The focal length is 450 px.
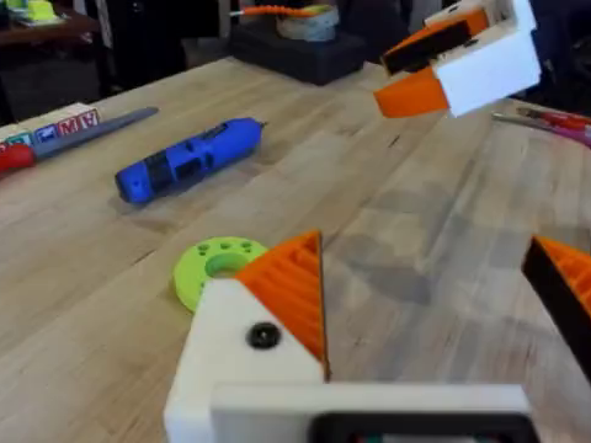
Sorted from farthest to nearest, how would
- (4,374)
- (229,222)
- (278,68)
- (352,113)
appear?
(278,68), (352,113), (229,222), (4,374)

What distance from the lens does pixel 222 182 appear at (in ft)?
1.758

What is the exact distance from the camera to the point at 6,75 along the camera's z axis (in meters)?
2.893

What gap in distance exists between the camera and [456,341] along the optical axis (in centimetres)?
36.3

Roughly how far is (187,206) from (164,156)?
0.198ft

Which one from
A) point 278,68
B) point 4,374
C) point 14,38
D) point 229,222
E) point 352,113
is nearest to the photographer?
point 4,374

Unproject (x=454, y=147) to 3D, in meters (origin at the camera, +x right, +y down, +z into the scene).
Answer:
(0.241, -0.112, 0.664)

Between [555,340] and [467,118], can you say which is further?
[467,118]

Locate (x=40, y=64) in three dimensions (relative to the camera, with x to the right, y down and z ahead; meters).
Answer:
(-1.689, -1.041, 3.082)

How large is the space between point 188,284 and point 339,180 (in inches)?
10.19

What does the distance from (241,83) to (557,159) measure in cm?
53.7

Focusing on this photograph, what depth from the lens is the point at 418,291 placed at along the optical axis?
0.409 metres

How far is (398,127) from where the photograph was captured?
0.708 m

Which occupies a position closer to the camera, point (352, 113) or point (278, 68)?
point (352, 113)

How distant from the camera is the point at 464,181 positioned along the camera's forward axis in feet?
1.910

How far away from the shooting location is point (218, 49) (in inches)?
82.04

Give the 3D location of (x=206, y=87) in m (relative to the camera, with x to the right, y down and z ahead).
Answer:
(-0.152, -0.228, 0.779)

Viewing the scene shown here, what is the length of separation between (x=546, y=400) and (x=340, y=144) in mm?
421

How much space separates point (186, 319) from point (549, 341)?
304 mm

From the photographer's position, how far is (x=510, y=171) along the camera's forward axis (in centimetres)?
61.5

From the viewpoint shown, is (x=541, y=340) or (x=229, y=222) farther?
(x=229, y=222)

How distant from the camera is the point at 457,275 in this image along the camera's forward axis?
0.430 metres

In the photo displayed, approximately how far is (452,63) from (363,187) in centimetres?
30.3
